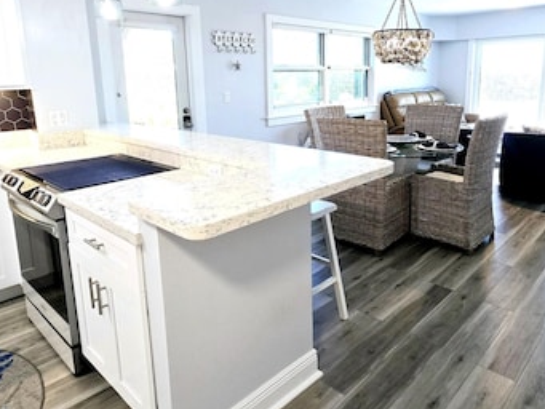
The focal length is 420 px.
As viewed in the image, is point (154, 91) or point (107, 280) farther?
point (154, 91)

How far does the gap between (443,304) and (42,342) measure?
2.27 m

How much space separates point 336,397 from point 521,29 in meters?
7.10

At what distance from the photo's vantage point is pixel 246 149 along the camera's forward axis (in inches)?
86.0

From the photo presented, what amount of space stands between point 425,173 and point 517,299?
1.20 meters

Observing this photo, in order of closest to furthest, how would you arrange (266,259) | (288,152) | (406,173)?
(266,259), (288,152), (406,173)

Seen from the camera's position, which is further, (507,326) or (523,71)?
(523,71)

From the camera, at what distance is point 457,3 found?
234 inches

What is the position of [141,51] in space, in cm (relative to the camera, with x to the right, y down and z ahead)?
(-116, -138, 371)

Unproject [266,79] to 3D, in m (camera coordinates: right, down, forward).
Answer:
(-0.06, -1.44, 4.68)

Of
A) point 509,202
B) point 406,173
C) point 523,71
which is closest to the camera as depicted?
point 406,173

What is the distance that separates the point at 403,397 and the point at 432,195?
5.79ft

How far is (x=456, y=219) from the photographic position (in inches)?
125

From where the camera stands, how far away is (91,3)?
10.6 ft

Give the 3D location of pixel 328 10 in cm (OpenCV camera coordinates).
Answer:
(76, -258, 530)

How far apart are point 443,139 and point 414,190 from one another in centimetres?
166

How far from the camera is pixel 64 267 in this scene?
1927 mm

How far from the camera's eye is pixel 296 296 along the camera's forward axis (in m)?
1.88

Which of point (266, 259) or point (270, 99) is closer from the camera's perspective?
point (266, 259)

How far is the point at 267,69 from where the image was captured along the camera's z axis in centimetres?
466

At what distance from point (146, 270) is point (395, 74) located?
20.7 ft

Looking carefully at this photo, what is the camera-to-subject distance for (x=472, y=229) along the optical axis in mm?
3155

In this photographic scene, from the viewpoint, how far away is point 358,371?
82.4 inches
